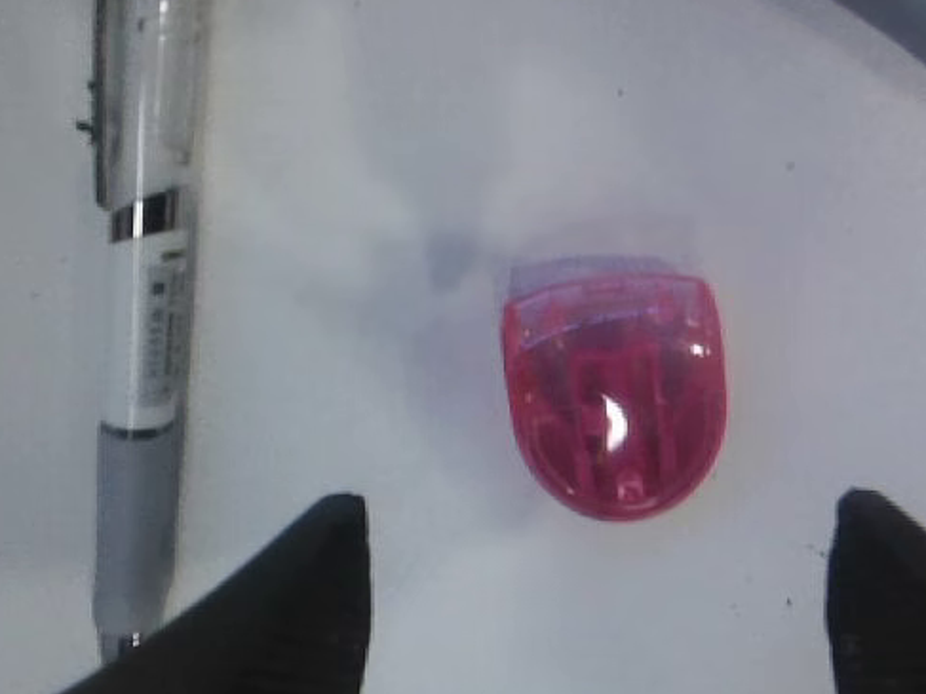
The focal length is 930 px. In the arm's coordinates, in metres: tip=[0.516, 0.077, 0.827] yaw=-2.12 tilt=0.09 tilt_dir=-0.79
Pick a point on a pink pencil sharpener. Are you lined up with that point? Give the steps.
Pink pencil sharpener: at (615, 386)
Where the gripper would land: (593, 445)
Gap right in the picture ~ 0.004 m
Gap up in the picture ~ 0.009 m
Picture right, in the arm's axes = (cos(yaw), sin(yaw)) = (cos(-2.12), sin(-2.12)) = (-0.522, -0.853)
Picture up, in the arm's axes = (-sin(yaw), cos(yaw)) = (0.853, -0.522)
Move = gap right * picture right + gap up * picture up = 0.004 * (-0.522, -0.853) + 0.009 * (0.853, -0.522) = (0.006, -0.008) m
Goal = tip + move = (0.516, 0.077) + (0.006, -0.008) = (0.522, 0.069) m
Length of the move = sqrt(0.006**2 + (-0.008)**2) = 0.010 m
Lined up (within 0.02 m)? 0.010 < 0.02, so yes
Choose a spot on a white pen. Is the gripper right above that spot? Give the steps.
White pen: at (147, 269)
Where the gripper would land: (593, 445)
Gap right in the picture ~ -0.072 m
Gap up in the picture ~ 0.029 m
Picture right, in the arm's axes = (cos(yaw), sin(yaw)) = (cos(-2.12), sin(-2.12)) = (-0.522, -0.853)
Picture up, in the arm's axes = (-sin(yaw), cos(yaw)) = (0.853, -0.522)
Move = gap right * picture right + gap up * picture up = -0.072 * (-0.522, -0.853) + 0.029 * (0.853, -0.522) = (0.062, 0.046) m
Goal = tip + move = (0.516, 0.077) + (0.062, 0.046) = (0.578, 0.123) m
Length of the move = sqrt(0.062**2 + 0.046**2) = 0.077 m
Lined up (within 0.02 m)? 0.077 >= 0.02, so no
